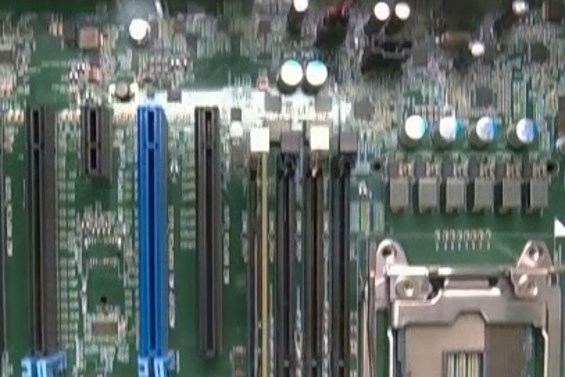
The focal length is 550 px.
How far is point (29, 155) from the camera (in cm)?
19.7
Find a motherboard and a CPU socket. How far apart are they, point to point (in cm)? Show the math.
Motherboard: at (288, 210), depth ≈ 20.3 cm
CPU socket: at (475, 349), depth ≈ 20.6 cm
Difference in the image plane ≈ 8.8 cm
Depth difference = 20.6 − 20.3 = 0.3 cm
Straight-line distance = √(difference in the image plane² + depth difference²) = √(8.8² + 0.3²) = 8.8 cm
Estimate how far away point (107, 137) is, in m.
0.200
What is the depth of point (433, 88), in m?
0.206
